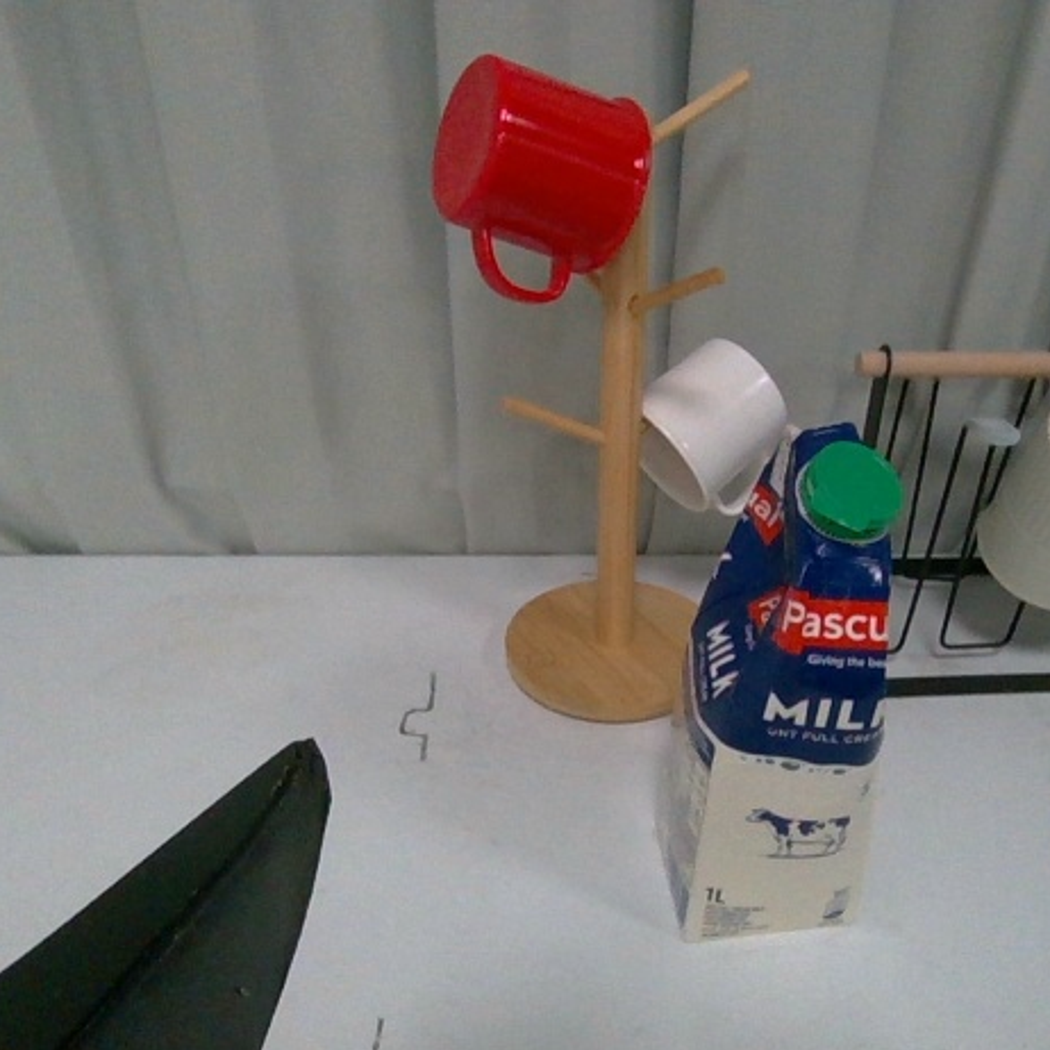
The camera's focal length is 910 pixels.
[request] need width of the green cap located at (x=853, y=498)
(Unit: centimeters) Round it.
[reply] roughly 3 cm
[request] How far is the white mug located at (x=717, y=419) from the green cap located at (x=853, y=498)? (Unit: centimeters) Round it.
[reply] It's about 19 cm.
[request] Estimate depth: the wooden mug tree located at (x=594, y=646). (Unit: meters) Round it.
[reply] Close to 0.52 m.
